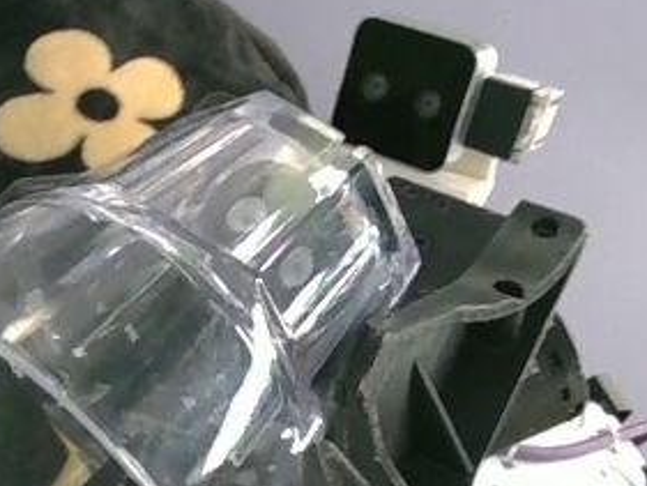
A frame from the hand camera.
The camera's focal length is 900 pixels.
- nearest to cam (pixel <178, 307>|pixel <443, 443>): pixel <178, 307>
- nearest to cam (pixel <392, 70>|pixel <636, 263>): pixel <392, 70>
- nearest to cam (pixel <503, 360>|pixel <606, 95>): pixel <503, 360>
- range to pixel <288, 424> (m): 0.151
- real distance pixel <606, 95> to pixel <443, 443> (m): 0.682
- dist pixel <636, 263> to pixel <392, 70> (m): 0.617
